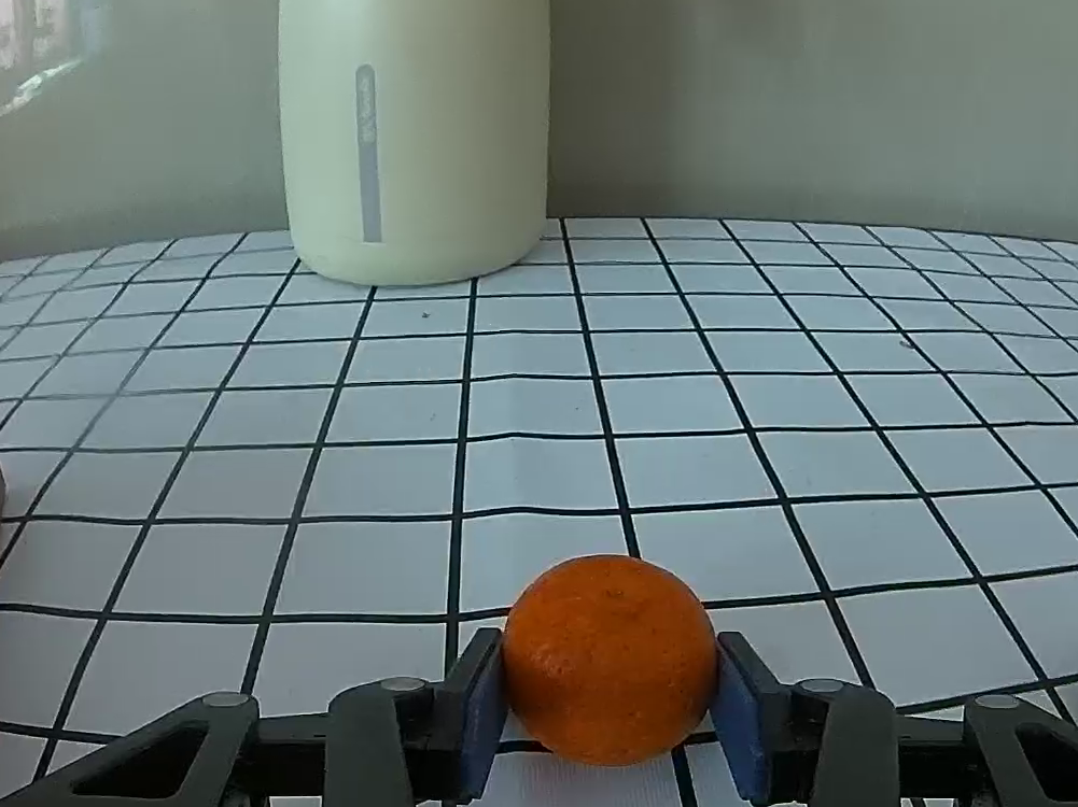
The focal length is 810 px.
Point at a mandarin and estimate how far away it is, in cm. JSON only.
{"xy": [609, 643], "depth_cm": 12.6}
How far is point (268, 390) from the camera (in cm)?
27.7
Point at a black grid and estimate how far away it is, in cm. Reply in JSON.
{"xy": [913, 458], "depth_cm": 25.8}
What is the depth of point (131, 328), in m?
0.321
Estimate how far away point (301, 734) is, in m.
0.090
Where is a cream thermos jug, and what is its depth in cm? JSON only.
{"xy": [410, 22], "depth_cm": 29.6}
